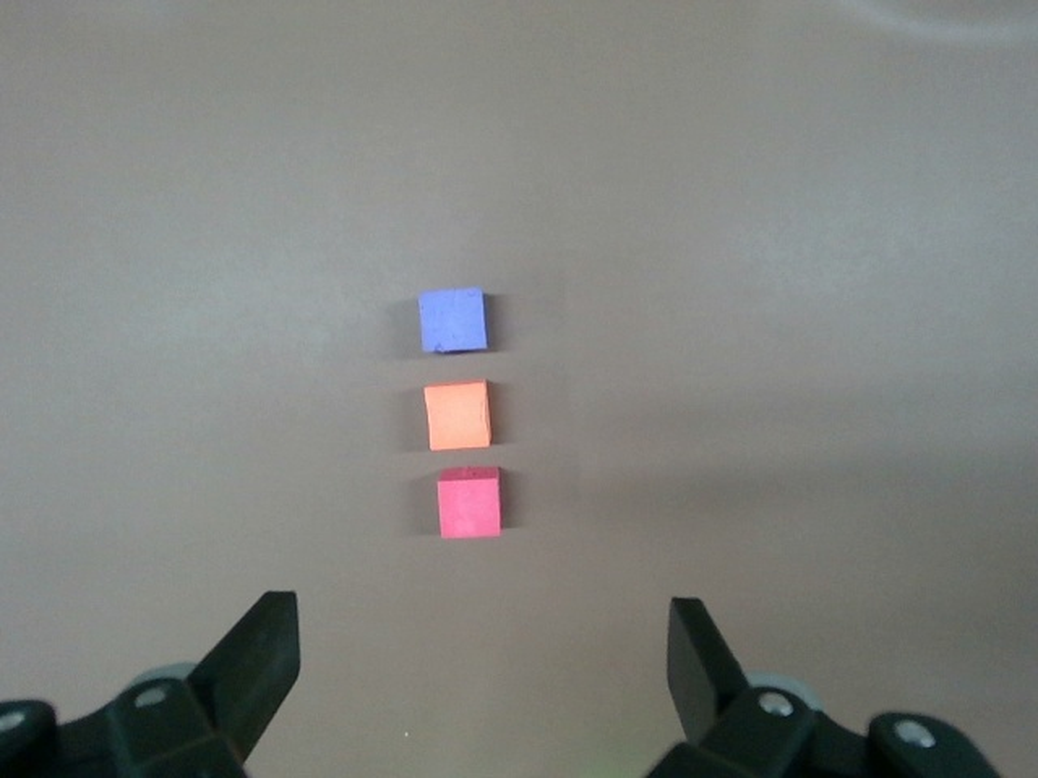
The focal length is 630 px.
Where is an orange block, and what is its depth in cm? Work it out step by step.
Position in the image: (456, 406)
Endpoints: (455, 383), (460, 447)
Apparent size = √((460 − 455)² + (447 − 383)²) = 64 px
Physical size ≈ 6.4 cm
Distance = focal length × physical size ÷ apparent size = 630 × 6.4 ÷ 64 = 63.0 cm
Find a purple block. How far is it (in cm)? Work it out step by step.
Position in the image: (451, 315)
Endpoints: (450, 288), (455, 350)
Apparent size = √((455 − 450)² + (350 − 288)²) = 62 px
Physical size ≈ 6.0 cm
Distance = focal length × physical size ÷ apparent size = 630 × 6.0 ÷ 62 = 61.0 cm
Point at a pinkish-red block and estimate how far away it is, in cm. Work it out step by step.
Position in the image: (471, 490)
Endpoints: (469, 467), (469, 537)
Apparent size = 537 − 467 = 70 px
Physical size ≈ 7.1 cm
Distance = focal length × physical size ÷ apparent size = 630 × 7.1 ÷ 70 = 63.9 cm
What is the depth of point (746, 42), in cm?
65.1
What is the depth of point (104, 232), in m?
0.65
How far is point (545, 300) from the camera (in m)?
0.67
